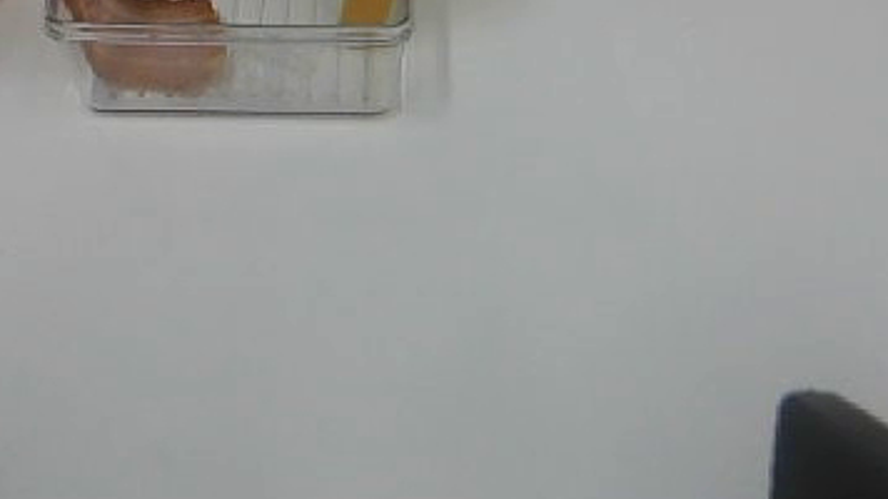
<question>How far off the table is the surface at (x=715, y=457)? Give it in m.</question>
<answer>It's 0.000 meters up.</answer>
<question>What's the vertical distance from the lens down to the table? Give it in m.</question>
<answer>The camera is at 0.350 meters.</answer>
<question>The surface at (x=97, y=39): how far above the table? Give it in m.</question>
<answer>Its height is 0.041 meters.</answer>
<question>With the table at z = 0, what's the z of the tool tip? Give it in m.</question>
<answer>I'd estimate 0.238 meters.</answer>
